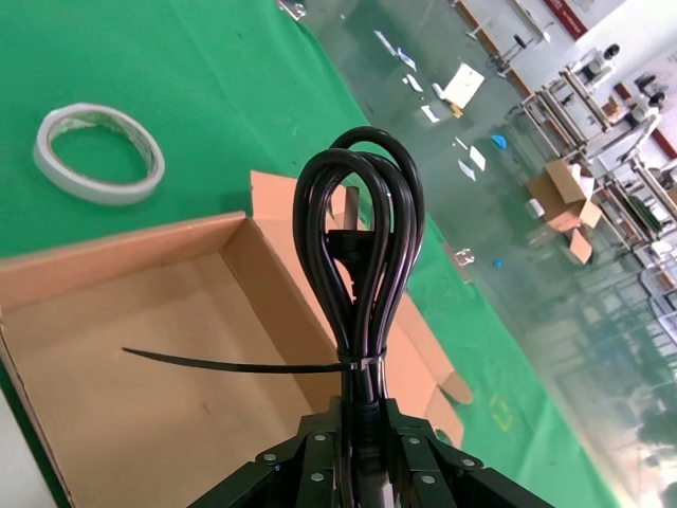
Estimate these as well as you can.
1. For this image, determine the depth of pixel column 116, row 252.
Around 26.6 cm.
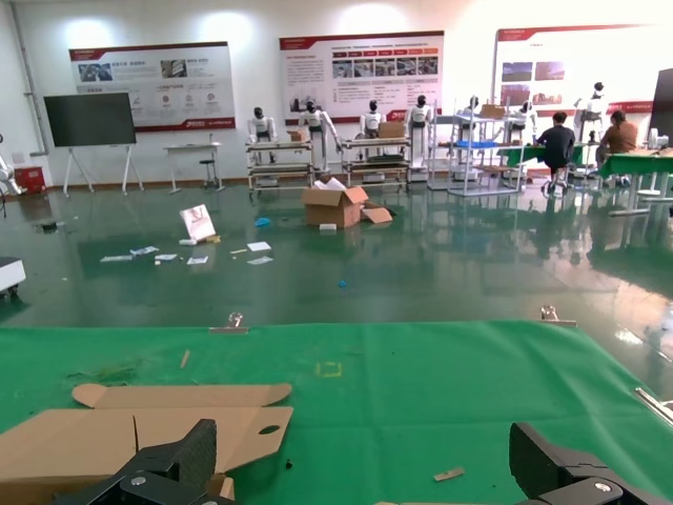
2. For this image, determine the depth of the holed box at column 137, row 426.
Around 49.4 cm.
